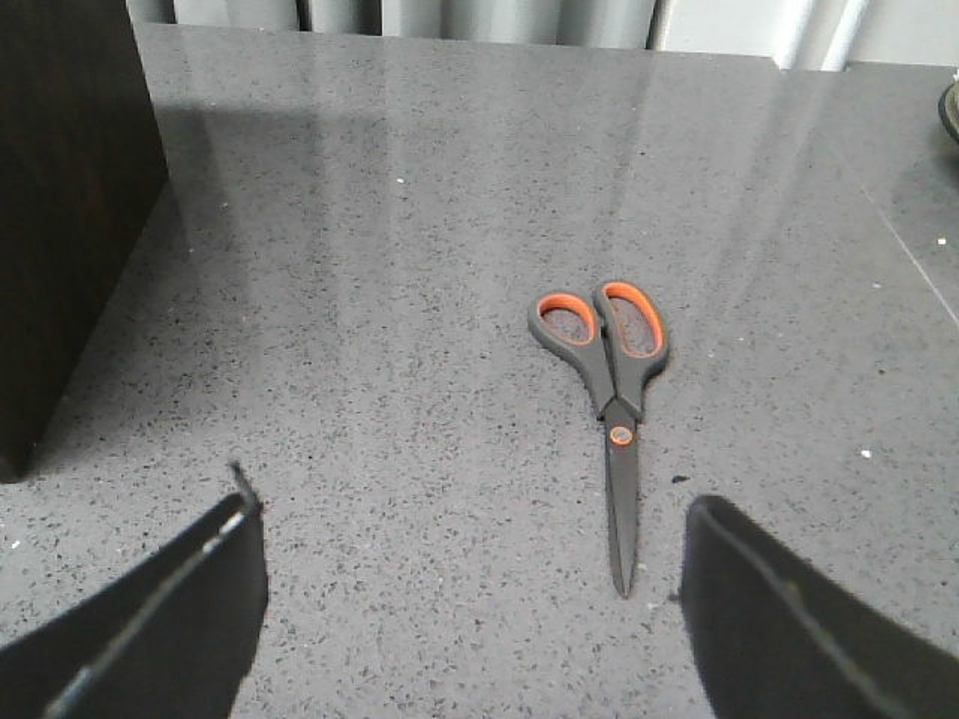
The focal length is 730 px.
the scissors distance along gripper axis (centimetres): 25
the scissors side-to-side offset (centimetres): 7 right
